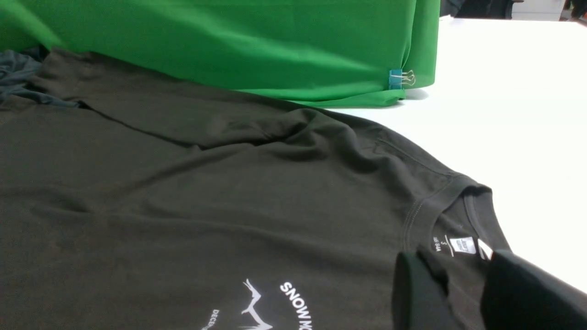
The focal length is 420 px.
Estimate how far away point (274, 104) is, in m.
0.625
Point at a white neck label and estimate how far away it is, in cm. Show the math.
Pixel: (462, 245)
Edges: (452, 247), (474, 245)
Size in pixels = √((474 − 452)² + (247 − 245)²) = 22 px
Physical size ≈ 2.0 cm
Distance = focal length × physical size / size in pixels = 420 × 2.0 / 22 = 38.2 cm
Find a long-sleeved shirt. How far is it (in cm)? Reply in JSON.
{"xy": [229, 183], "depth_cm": 46.0}
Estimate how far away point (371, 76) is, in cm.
69.7
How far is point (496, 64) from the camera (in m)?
0.799
